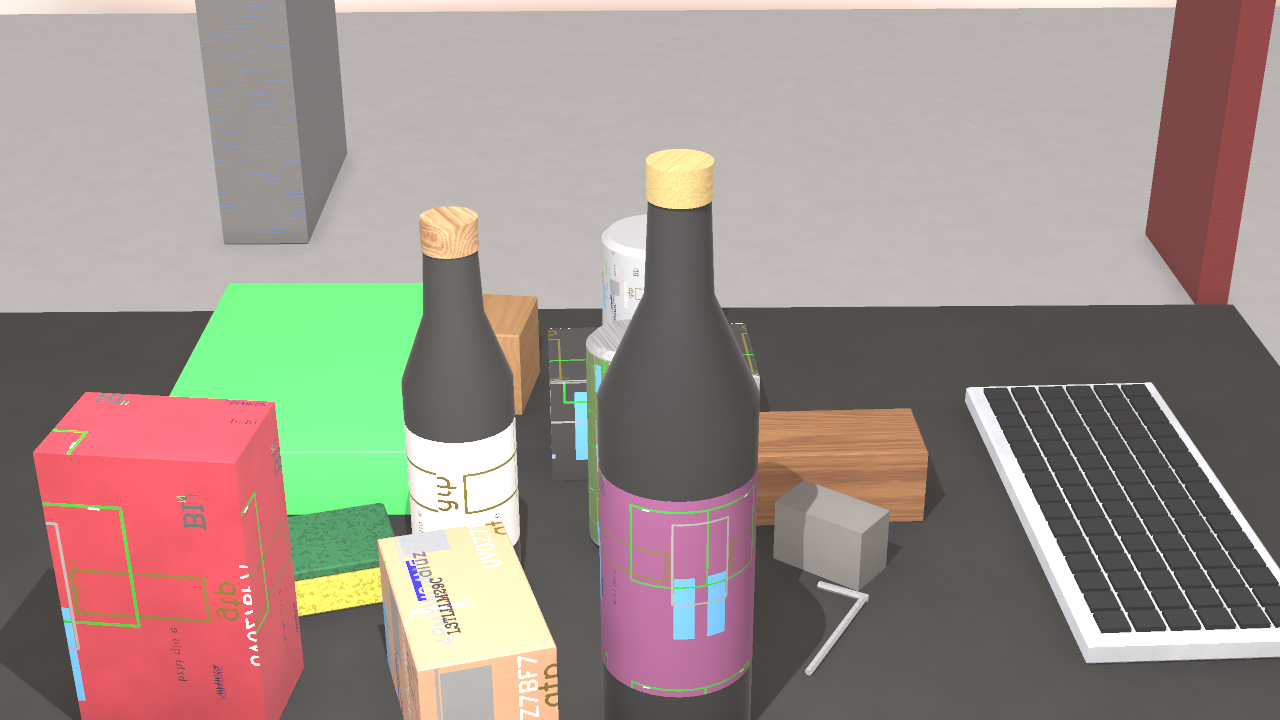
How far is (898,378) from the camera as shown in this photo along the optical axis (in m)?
1.231

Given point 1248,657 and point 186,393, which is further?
point 186,393

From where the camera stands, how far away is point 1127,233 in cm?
379.3

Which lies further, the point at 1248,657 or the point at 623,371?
the point at 1248,657

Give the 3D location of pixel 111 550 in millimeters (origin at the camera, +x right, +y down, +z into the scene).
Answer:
(-254, 91, 831)

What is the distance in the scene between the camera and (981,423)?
114.9 centimetres

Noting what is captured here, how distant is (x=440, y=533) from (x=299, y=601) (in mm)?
115

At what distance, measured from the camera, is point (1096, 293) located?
350.7 cm

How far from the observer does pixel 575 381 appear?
3.522ft

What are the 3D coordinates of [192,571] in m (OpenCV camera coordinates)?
(-0.215, 0.102, 0.831)

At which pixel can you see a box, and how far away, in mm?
(172, 557), 829 mm

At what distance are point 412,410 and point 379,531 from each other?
0.110m

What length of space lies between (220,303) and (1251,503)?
0.713 metres

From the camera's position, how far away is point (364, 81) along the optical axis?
481.7 centimetres

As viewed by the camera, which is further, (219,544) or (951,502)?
(951,502)

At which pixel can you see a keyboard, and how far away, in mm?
(1130, 524), 1022 mm

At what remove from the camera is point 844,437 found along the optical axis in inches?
41.40

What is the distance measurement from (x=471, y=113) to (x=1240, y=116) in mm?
2048

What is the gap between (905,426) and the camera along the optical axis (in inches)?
41.88
